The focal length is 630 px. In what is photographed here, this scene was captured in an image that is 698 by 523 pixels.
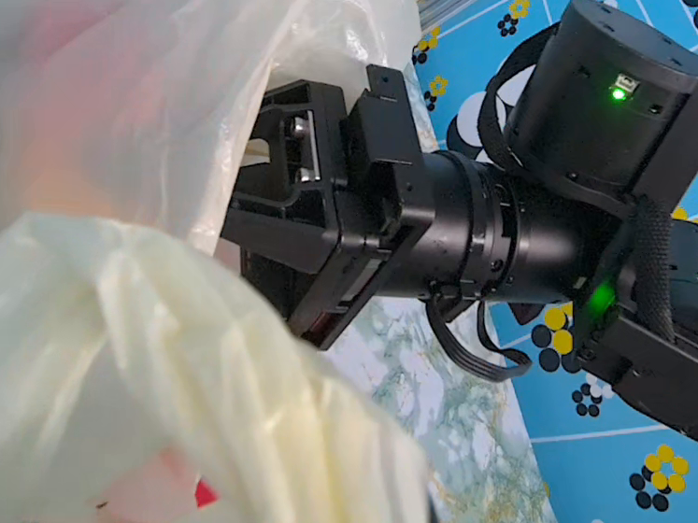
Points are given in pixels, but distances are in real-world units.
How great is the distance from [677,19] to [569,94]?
2.136 feet

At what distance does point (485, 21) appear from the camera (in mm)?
890

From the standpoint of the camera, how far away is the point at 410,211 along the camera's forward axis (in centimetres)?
20.1

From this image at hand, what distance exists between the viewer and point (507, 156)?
0.249 meters

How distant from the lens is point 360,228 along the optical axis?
20.8 centimetres

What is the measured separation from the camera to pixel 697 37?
0.719 meters

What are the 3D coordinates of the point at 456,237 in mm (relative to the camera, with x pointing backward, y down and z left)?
(-233, -10, -41)

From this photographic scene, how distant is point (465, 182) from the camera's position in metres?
0.237

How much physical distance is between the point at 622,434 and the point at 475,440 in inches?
8.42

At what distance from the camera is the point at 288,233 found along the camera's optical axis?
0.202 meters

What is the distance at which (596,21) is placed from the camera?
21.6 cm

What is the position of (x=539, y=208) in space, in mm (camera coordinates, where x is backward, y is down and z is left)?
(-248, -21, -78)

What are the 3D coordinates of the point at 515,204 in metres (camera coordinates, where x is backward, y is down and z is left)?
(-0.245, -0.023, -0.067)

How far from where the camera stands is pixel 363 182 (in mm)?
211
